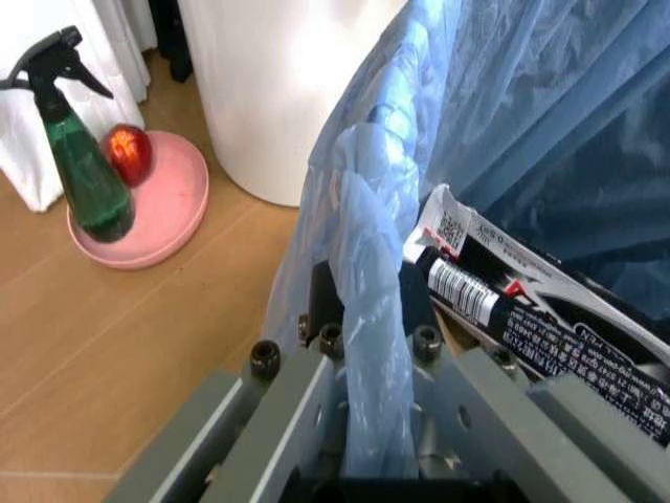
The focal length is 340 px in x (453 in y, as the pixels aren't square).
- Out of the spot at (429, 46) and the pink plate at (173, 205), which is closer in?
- the spot at (429, 46)
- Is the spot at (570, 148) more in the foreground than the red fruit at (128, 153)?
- yes
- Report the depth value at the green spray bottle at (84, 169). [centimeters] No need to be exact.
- About 45 cm.
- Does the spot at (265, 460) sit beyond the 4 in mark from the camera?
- no
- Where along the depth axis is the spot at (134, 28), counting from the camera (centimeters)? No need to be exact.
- It's roughly 64 cm from the lens.
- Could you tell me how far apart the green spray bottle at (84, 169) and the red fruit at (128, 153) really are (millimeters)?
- Roughly 76 mm in a straight line.
